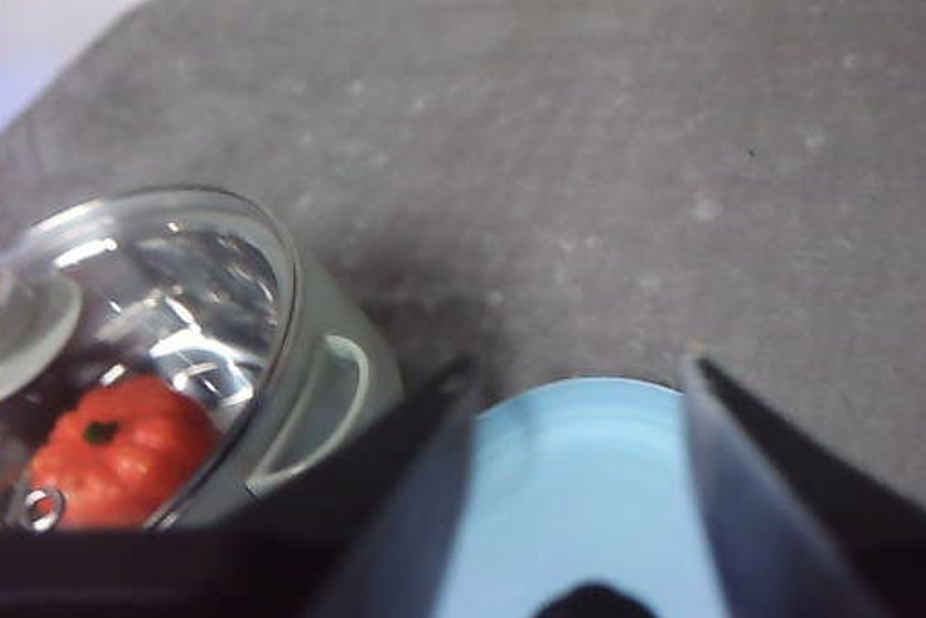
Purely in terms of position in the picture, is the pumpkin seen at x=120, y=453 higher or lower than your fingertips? In the picture, the pumpkin seen at x=120, y=453 appears lower than the fingertips.
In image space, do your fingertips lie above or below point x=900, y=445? The fingertips appear above point x=900, y=445 in the photo.
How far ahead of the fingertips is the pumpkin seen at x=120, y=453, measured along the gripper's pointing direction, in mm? About 192 mm along the axis.
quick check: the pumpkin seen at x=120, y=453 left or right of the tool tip Left.
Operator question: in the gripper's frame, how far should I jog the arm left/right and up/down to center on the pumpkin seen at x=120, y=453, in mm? The gripper should go 208 mm left and 162 mm down.
